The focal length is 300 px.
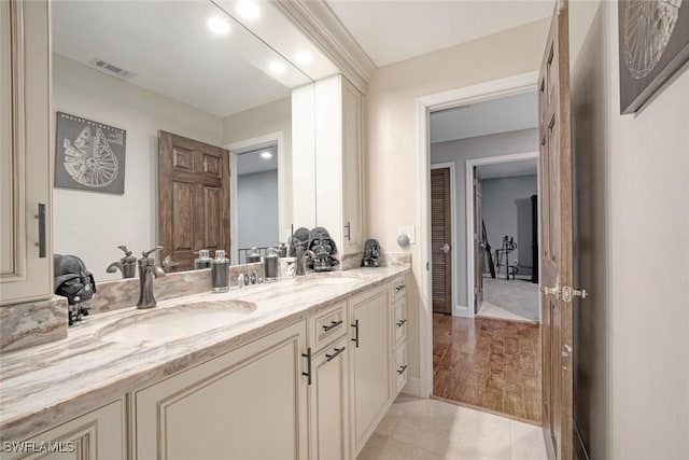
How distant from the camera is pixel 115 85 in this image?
1156 mm

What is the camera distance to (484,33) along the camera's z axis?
2.04m

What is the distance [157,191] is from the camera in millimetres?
1296

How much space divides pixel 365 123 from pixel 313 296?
1715 mm

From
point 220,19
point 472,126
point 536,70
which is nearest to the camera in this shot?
point 220,19

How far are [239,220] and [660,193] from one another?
65.8 inches

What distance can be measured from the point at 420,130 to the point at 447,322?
258cm

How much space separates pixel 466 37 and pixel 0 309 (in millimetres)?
2618

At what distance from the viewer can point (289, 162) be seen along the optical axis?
2092mm

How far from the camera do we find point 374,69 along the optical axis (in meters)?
2.45

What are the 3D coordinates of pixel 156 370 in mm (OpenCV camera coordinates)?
(-382, 284, 613)

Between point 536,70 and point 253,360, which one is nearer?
point 253,360

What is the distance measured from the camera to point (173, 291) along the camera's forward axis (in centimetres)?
127

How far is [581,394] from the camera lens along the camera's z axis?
1532 millimetres

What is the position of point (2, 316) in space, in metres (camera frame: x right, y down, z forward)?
(-0.79, 0.20, 0.69)

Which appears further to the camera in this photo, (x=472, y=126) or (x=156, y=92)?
(x=472, y=126)

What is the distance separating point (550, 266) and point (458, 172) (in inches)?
116

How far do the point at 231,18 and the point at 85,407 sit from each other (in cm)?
179

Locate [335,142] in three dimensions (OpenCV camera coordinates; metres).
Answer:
(-0.07, -0.64, 2.21)

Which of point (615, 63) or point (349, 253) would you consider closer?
point (615, 63)

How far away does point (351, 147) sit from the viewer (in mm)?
2328

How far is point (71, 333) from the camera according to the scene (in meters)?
0.82

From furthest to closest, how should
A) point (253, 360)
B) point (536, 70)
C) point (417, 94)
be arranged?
1. point (417, 94)
2. point (536, 70)
3. point (253, 360)
